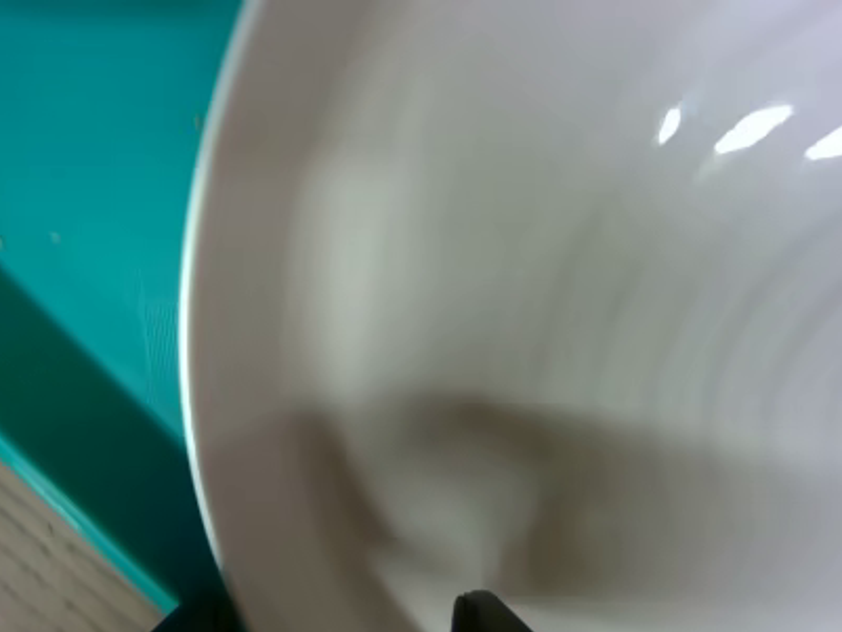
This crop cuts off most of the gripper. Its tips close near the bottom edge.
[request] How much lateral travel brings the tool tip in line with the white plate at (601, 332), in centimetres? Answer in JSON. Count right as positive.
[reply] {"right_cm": 3.6}
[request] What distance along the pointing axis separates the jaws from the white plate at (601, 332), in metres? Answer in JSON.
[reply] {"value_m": 0.016}
